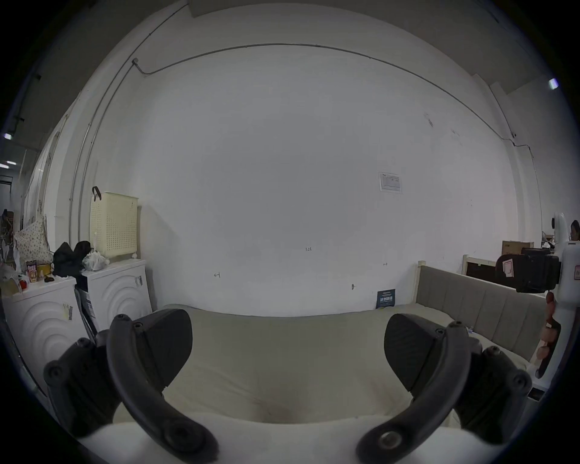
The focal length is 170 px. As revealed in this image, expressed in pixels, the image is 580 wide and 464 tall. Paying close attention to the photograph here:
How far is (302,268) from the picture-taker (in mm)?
1139

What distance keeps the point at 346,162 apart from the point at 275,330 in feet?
4.007

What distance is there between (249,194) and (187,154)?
25.95 inches

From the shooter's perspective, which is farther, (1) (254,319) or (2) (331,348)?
(1) (254,319)

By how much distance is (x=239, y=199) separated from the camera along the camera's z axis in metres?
1.130

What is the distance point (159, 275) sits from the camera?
111.6 centimetres

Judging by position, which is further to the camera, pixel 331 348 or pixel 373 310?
pixel 373 310

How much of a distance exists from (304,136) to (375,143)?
0.577 meters

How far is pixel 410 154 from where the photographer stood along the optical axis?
116.1cm

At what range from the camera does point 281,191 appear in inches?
44.74

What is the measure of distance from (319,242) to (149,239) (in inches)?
53.88

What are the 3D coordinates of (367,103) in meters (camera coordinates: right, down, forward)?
(0.693, -1.161, 1.144)

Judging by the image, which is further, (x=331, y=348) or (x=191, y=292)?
(x=191, y=292)

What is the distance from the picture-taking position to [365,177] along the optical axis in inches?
45.33

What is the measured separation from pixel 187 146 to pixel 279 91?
89.8 centimetres

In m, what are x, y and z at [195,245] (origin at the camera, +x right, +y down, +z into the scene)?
(-0.685, 0.094, 1.124)

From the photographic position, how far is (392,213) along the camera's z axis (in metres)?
1.164

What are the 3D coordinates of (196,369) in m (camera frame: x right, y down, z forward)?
(-0.381, 0.559, 0.480)

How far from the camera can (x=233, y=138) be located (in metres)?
1.131

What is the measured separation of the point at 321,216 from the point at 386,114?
116.2 centimetres

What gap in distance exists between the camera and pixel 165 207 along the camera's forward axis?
1.116m
